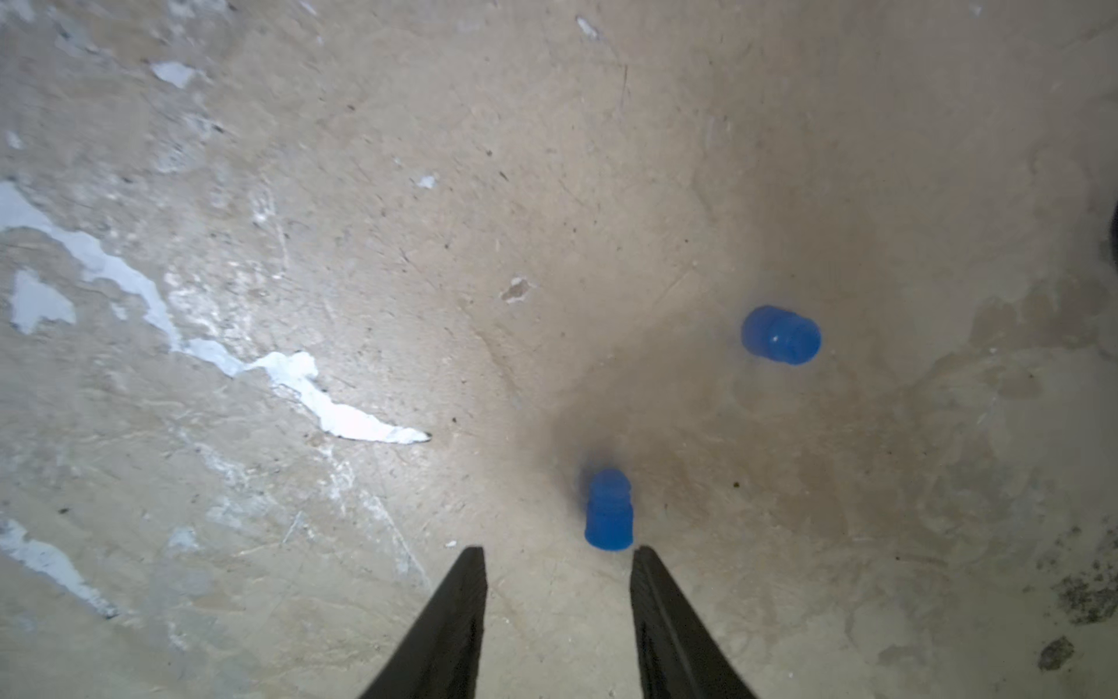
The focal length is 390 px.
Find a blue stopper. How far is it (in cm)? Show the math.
Pixel: (611, 505)
Opposite edges: (587, 508), (633, 509)
Size in pixels = √((633 - 587)² + (509 - 508)²) = 46 px
True size ≈ 1.5 cm
Depth = focal length × true size / size in pixels = 390 × 1.5 / 46 = 12.7 cm
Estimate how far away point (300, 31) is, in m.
0.101
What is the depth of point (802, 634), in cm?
16.4
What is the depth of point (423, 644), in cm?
6.5
